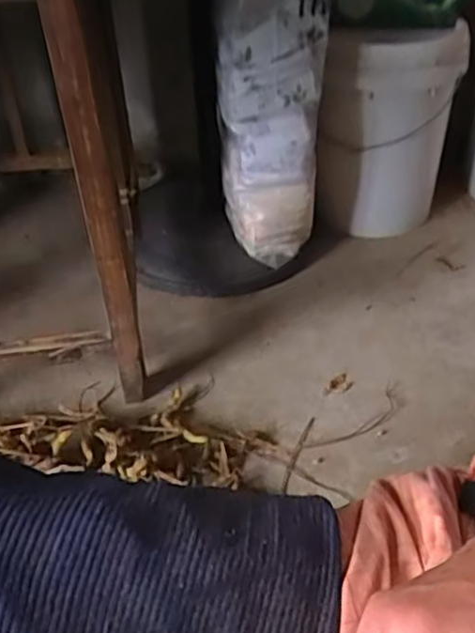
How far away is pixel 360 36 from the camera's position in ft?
3.726

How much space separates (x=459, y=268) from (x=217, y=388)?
1.800 feet

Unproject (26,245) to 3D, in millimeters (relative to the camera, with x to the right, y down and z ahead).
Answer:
(-425, -143, 1381)

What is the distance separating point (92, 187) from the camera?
795 mm

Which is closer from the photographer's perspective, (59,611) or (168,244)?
(59,611)

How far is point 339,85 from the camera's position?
1151 mm

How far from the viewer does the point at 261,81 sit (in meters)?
1.070

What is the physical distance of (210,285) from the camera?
124.3 cm

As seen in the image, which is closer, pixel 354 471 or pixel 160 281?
pixel 354 471

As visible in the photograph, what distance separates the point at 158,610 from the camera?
33.7 cm

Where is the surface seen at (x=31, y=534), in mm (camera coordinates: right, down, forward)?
(-103, 110, 342)

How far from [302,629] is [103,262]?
0.611 meters

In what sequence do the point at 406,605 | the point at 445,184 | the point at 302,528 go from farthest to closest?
the point at 445,184 > the point at 302,528 > the point at 406,605

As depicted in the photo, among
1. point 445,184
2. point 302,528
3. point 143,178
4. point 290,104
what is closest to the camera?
point 302,528

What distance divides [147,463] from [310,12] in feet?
2.285

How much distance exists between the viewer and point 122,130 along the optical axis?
1.064 metres

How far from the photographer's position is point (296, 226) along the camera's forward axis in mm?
1241

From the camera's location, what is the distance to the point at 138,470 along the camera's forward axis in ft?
2.790

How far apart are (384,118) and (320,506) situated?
92.0 centimetres

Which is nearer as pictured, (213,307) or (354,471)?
(354,471)

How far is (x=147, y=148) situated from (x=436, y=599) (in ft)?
4.773

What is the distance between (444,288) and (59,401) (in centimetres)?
70.6

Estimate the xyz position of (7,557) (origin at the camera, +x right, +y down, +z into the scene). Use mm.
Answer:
(-112, 118, 335)
